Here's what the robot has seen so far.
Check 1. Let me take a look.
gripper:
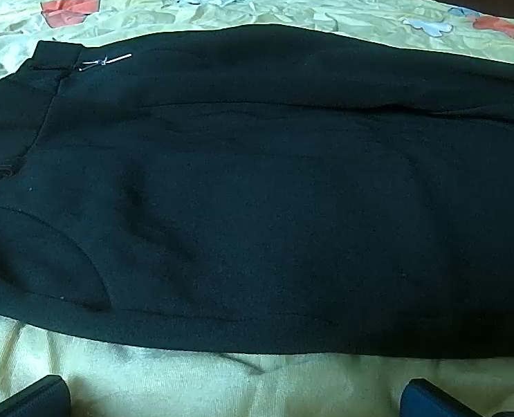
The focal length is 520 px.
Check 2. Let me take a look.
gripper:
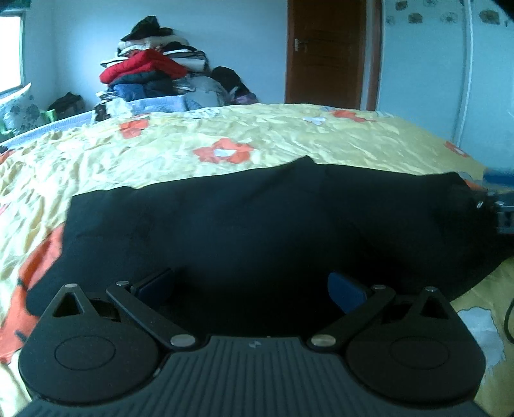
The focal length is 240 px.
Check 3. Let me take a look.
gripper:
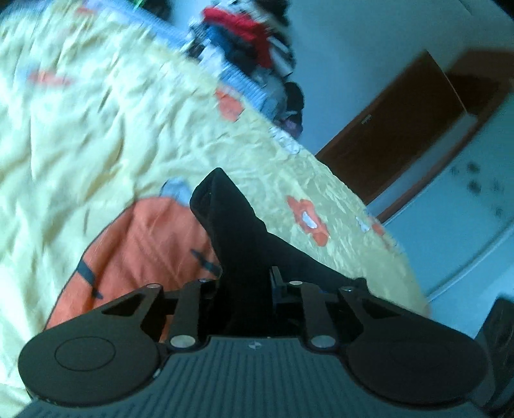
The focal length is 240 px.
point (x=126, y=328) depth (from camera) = 60 millimetres
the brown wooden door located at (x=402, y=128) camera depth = 2104 millimetres
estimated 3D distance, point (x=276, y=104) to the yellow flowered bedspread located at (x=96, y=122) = 1835 millimetres
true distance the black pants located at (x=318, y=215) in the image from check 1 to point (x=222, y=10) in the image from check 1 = 431 millimetres
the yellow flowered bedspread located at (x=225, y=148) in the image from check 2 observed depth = 369 millimetres
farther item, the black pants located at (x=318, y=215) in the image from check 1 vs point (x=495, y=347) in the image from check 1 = the black pants located at (x=318, y=215) in the image from check 1
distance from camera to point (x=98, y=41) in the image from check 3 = 275 millimetres
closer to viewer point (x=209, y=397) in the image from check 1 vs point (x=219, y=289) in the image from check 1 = point (x=209, y=397) in the image from check 1
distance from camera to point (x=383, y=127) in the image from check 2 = 510 millimetres
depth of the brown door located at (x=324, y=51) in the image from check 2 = 1974 millimetres
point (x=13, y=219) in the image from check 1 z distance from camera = 203 millimetres
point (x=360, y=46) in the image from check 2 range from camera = 1908 millimetres
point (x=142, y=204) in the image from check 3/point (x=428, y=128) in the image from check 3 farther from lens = point (x=428, y=128) in the image from check 3
